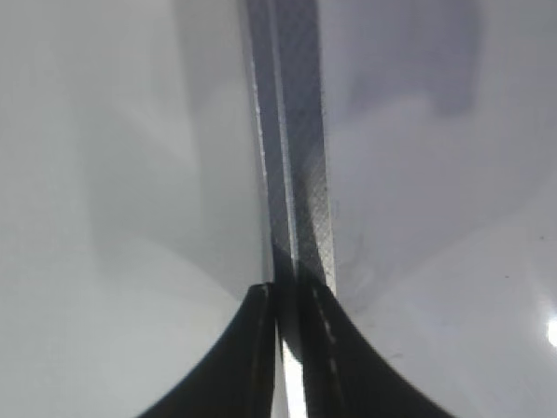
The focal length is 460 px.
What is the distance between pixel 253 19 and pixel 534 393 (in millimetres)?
149

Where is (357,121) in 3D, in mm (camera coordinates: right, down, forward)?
(21, -23, 121)

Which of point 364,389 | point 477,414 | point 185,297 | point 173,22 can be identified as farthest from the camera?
point 477,414

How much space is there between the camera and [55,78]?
11.0 cm

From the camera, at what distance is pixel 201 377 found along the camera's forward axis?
77 millimetres

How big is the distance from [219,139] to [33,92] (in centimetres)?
4.5

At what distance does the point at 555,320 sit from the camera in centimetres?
14.9

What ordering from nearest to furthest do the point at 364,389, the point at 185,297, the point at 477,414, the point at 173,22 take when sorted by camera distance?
the point at 364,389 → the point at 173,22 → the point at 185,297 → the point at 477,414

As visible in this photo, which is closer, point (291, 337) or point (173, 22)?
point (173, 22)

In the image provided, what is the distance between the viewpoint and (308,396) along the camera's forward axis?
0.100m

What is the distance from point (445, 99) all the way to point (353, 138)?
27mm

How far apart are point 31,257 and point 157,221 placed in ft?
0.111

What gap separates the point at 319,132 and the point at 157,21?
0.048m

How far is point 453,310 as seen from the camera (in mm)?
142

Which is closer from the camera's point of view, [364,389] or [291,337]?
[364,389]

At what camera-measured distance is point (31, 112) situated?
0.112 m

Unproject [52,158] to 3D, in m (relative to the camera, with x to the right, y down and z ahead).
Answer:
(-0.057, -0.013, 0.116)

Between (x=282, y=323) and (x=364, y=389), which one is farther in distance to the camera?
(x=282, y=323)

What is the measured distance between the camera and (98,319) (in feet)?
0.429

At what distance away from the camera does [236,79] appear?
0.116 meters

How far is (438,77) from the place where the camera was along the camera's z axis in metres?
0.121

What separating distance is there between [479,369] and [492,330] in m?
0.014

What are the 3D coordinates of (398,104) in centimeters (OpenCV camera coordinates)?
(3.2, -2.8, 12.1)
